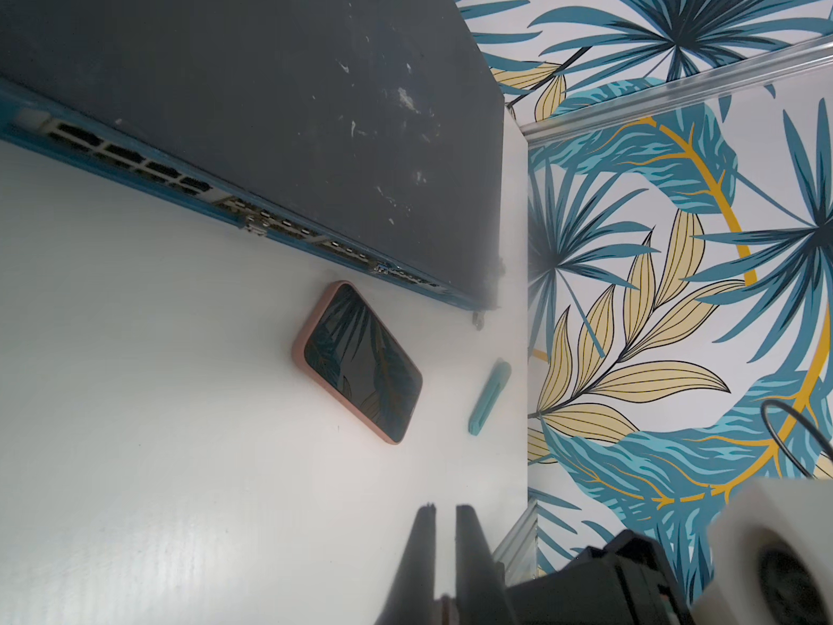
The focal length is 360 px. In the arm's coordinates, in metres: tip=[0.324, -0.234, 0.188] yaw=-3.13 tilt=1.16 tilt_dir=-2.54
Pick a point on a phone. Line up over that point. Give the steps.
Phone: pixel (347, 351)
Spot straight below the gripper: (138, 439)
Gap right in the image ≈ 0.127 m
Gap up in the image ≈ 0.038 m
Image right, in the arm's axes = (cos(yaw), sin(yaw)) = (cos(-3.13), sin(-3.13)) = (-1.000, -0.012)
Image up, in the arm's axes = (-sin(yaw), cos(yaw)) = (0.012, -1.000)
Move = gap right * image right + gap up * image up = 0.127 * (-1.000, -0.012) + 0.038 * (0.012, -1.000) = (-0.127, -0.040) m
Target = tip + move = (0.324, -0.234) + (-0.127, -0.040) = (0.197, -0.274) m
Distance to move = sqrt((-0.127)^2 + (-0.040)^2) = 0.133 m
Lined up to begin with (within 0.02 m)? 0.133 >= 0.02, so no
